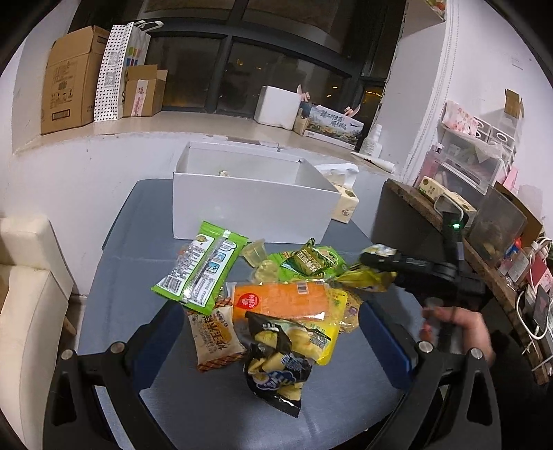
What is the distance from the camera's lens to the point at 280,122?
84.0 cm

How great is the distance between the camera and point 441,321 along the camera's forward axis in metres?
0.178

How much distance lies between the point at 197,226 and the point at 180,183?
0.081 meters

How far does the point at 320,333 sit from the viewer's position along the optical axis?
0.223 metres

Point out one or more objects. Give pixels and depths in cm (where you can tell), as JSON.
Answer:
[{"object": "orange packet", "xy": [283, 301], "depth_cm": 25.9}, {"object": "black chip bag", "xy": [276, 356], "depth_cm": 17.1}, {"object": "white open box", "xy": [252, 211], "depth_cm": 34.0}, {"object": "grey-blue table", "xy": [114, 287], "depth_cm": 22.8}, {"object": "cream sofa", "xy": [24, 297]}, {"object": "green packet", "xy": [200, 273], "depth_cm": 25.6}]

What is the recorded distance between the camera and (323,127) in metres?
0.834

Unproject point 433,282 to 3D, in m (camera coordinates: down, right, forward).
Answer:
(0.049, 0.186, 0.190)

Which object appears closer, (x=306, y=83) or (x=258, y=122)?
(x=258, y=122)

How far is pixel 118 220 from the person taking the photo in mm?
332

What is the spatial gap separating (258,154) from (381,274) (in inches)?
14.85

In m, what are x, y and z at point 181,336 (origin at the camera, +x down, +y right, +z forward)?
(0.113, -0.106, 0.213)

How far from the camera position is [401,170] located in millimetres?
732

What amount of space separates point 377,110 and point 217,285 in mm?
1047

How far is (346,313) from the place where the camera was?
275 millimetres

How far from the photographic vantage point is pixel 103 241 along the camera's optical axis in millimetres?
539

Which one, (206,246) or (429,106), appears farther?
(429,106)

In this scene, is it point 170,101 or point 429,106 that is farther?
point 170,101

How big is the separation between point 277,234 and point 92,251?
2.153 ft
